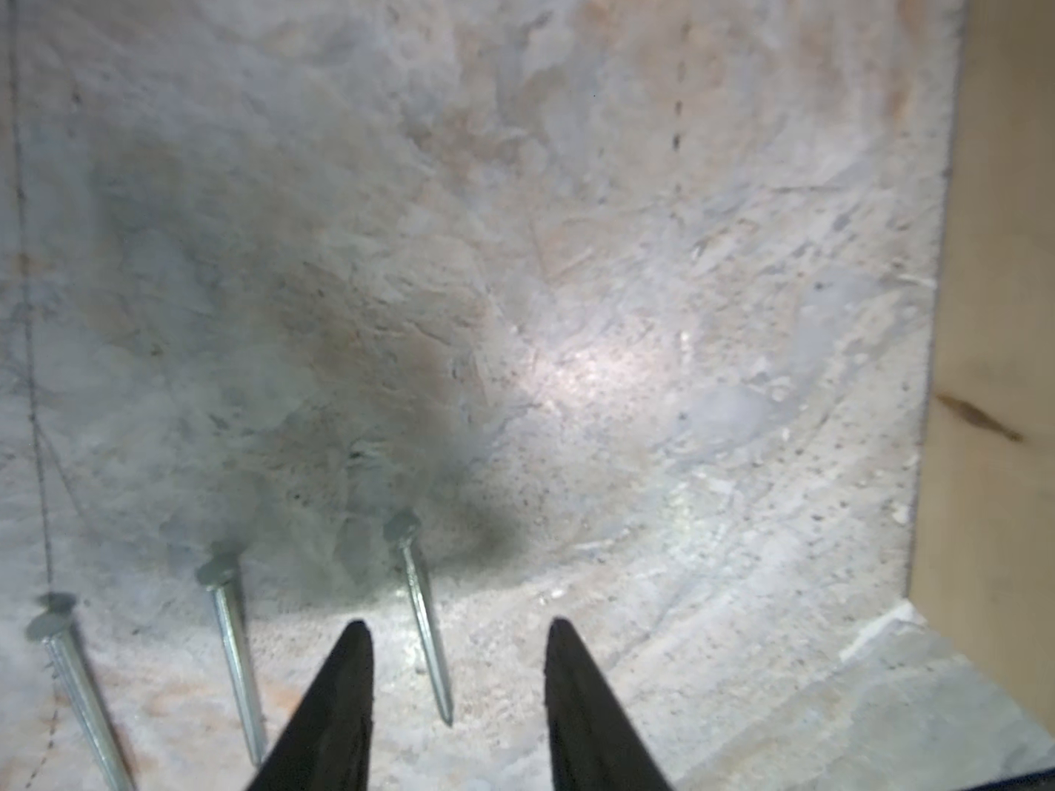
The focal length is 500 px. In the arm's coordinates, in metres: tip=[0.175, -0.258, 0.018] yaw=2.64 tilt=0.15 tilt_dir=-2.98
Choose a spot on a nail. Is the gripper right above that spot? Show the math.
Nail: pixel (49, 629)
Going straight down, the gripper lands at: (450, 589)
Offset right in the image ≈ -0.076 m
Offset up in the image ≈ 0.004 m
Image right, in the arm's axes = (cos(yaw), sin(yaw)) = (cos(2.64), sin(2.64)) = (-0.877, 0.481)
Image up, in the arm's axes = (-sin(yaw), cos(yaw)) = (-0.481, -0.877)
Move = offset right * image right + offset up * image up = -0.076 * (-0.877, 0.481) + 0.004 * (-0.481, -0.877) = (0.065, -0.040) m
Target = tip + move = (0.175, -0.258) + (0.065, -0.040) = (0.240, -0.298) m
Length of the move = sqrt(0.065^2 + (-0.040)^2) = 0.076 m
Lined up (within 0.02 m)? 0.076 >= 0.02, so no
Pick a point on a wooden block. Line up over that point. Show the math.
Wooden block: pixel (1047, 508)
Going straight down, the gripper lands at: (450, 589)
Offset right in the image ≈ 0.099 m
Offset up in the image ≈ 0.028 m
Image right, in the arm's axes = (cos(yaw), sin(yaw)) = (cos(2.64), sin(2.64)) = (-0.877, 0.481)
Image up, in the arm's axes = (-sin(yaw), cos(yaw)) = (-0.481, -0.877)
Move = offset right * image right + offset up * image up = 0.099 * (-0.877, 0.481) + 0.028 * (-0.481, -0.877) = (-0.100, 0.023) m
Target = tip + move = (0.175, -0.258) + (-0.100, 0.023) = (0.075, -0.235) m
Length of the move = sqrt((-0.100)^2 + 0.023^2) = 0.103 m
Lined up already (within 0.02 m)? 0.103 >= 0.02, so no
